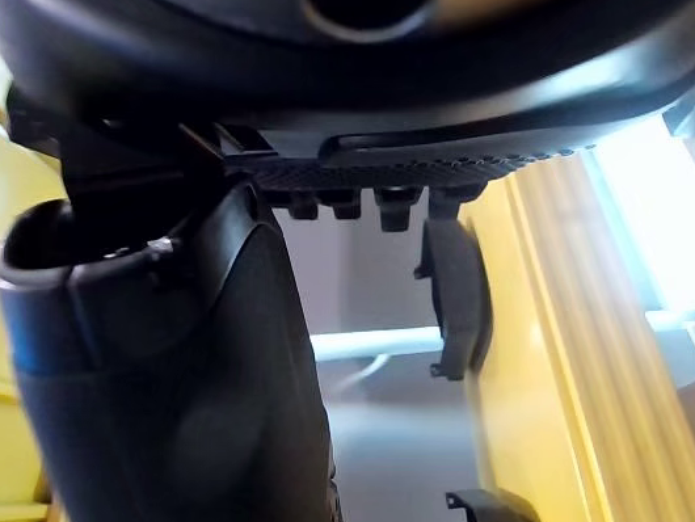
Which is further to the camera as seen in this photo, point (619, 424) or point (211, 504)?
point (619, 424)

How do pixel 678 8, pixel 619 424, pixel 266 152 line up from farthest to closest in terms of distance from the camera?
pixel 619 424 > pixel 266 152 > pixel 678 8

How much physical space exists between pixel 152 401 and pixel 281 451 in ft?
0.08

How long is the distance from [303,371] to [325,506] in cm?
2.9

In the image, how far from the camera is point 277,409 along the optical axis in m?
0.07

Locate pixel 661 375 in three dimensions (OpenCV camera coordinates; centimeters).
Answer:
(12.6, 4.6, 16.7)

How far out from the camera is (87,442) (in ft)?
0.17

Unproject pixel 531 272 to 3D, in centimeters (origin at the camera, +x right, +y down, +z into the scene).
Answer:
(8.7, 0.5, 19.4)

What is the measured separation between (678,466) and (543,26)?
18.3cm

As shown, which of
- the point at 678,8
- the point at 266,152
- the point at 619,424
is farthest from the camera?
the point at 619,424

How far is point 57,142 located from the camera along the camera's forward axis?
0.189 feet

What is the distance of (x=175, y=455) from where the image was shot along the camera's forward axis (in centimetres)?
5.7

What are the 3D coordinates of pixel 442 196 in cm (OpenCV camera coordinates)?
(2.3, -1.6, 9.9)

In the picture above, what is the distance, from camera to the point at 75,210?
5.8cm

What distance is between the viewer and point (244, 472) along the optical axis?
2.48 inches

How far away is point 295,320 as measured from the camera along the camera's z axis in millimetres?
81

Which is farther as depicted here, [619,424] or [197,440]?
[619,424]

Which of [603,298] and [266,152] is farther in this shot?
[603,298]

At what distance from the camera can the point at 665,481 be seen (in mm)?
155

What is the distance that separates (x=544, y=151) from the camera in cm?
6.5

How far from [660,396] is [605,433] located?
0.087ft
